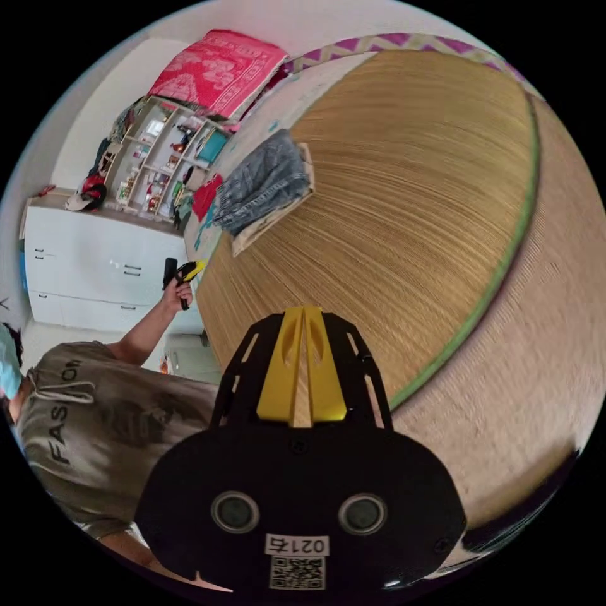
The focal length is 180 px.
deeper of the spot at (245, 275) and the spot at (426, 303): The spot at (245, 275)
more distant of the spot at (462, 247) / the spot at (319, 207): The spot at (319, 207)
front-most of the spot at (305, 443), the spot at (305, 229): The spot at (305, 443)
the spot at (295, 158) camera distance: 436 mm
